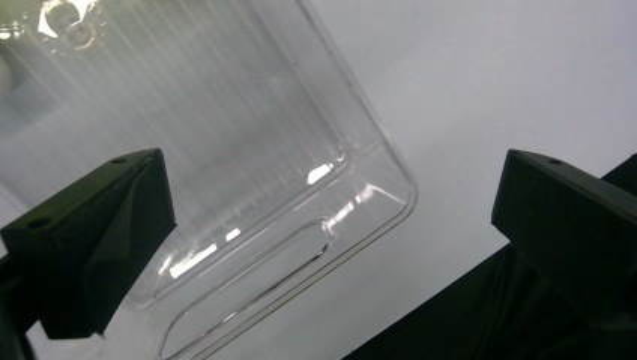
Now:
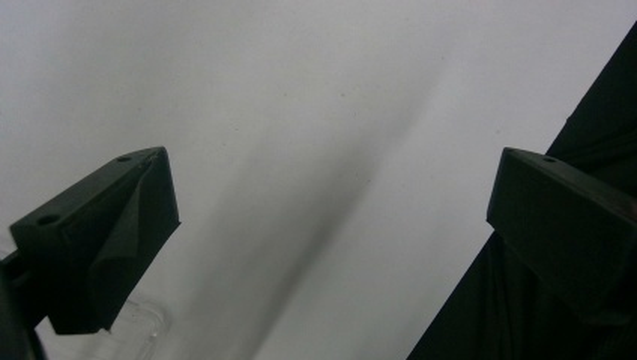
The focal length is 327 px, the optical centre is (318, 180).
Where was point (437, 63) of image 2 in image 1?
[583, 77]
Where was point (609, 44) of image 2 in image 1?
out of view
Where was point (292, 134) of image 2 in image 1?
[485, 75]
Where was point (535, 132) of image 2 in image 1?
[611, 153]
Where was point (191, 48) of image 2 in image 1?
out of view
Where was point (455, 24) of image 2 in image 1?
[605, 57]
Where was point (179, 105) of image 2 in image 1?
[436, 19]
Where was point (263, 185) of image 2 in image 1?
[451, 100]
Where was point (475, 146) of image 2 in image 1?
[575, 143]
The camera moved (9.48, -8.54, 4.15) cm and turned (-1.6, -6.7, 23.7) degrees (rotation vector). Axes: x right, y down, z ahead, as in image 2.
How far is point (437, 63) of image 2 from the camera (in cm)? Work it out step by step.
Match in image 1: (583, 77)
Lens distortion: small
Without the rotation = (583, 77) rotated by (1.6, 6.7, -23.7) degrees = (580, -62)
Disparity in x = 580 − 437 = 143 px
Pixels from centre = 580 − 318 = 262 px
Depth = (focal length × move right − pixels from centre × move ahead) ÷ disparity = (327 × 9.48 − 262 × 4.15) ÷ 143 = (3099.96 − 1087.3) ÷ 143 = 2012.66 ÷ 143 = 14.1 cm
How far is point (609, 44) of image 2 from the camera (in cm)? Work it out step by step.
Match in image 1: out of view, so can't triangulate
Depth by eye ≈ 15.1 cm
